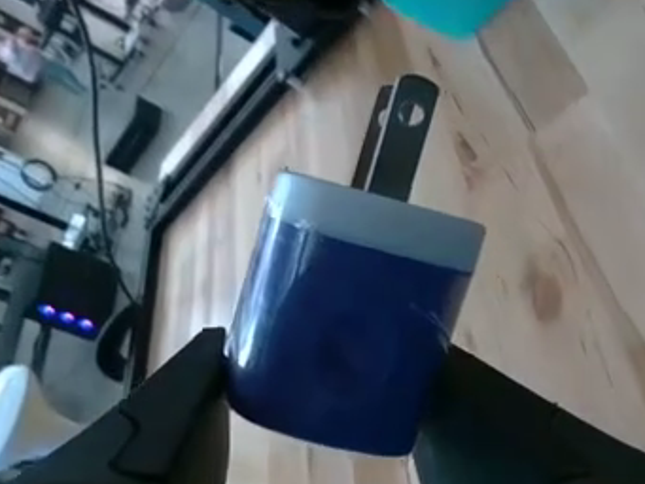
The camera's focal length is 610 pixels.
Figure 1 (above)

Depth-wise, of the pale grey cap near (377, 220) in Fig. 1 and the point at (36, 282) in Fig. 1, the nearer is the pale grey cap near (377, 220) in Fig. 1.
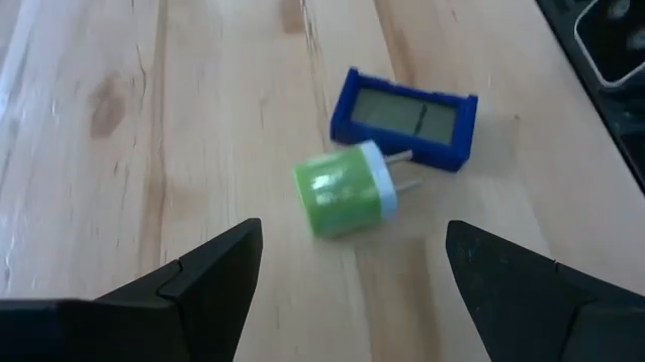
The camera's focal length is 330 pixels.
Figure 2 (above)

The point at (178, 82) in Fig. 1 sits 162.2 in from the camera.
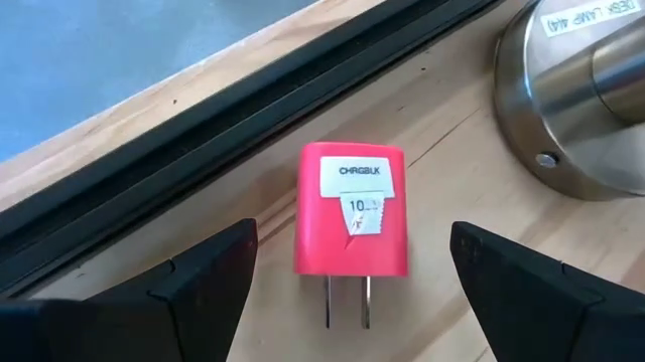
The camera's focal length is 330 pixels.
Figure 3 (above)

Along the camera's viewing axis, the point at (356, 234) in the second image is 5.7 in out.
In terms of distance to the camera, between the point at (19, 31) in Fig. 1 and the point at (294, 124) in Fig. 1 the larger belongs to the point at (19, 31) in Fig. 1.
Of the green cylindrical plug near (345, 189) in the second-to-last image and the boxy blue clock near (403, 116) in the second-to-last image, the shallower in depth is the green cylindrical plug.
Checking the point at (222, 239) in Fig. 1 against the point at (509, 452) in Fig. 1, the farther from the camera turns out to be the point at (222, 239) in Fig. 1.
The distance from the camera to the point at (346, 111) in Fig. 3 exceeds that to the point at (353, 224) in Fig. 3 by 1.6 in.
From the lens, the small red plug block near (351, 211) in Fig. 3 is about 3.5 in away.
